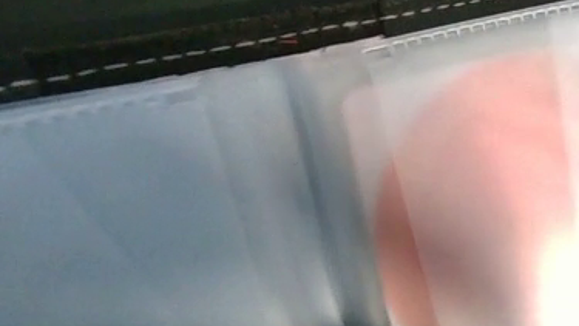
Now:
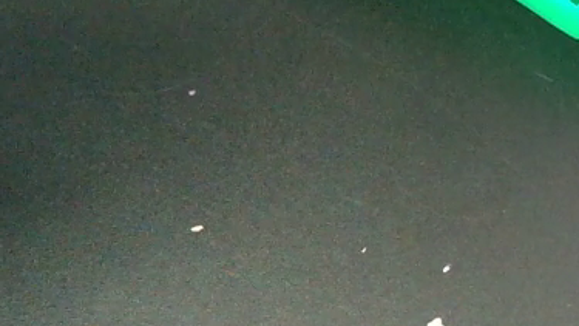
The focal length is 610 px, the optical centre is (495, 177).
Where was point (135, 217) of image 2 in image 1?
out of view
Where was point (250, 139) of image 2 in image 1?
out of view
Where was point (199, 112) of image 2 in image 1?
out of view
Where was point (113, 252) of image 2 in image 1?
out of view
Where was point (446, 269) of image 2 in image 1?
out of view
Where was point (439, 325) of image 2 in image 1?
out of view
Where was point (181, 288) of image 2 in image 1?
out of view
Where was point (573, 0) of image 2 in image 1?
out of view
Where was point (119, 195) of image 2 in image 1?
out of view
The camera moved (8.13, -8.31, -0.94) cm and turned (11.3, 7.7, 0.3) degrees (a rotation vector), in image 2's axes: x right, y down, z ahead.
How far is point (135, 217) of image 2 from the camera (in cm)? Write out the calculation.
In image 1: out of view, so can't triangulate
Depth by eye ≈ 13.4 cm
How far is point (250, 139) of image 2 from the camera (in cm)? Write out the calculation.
In image 1: out of view, so can't triangulate
Depth by eye ≈ 15.3 cm
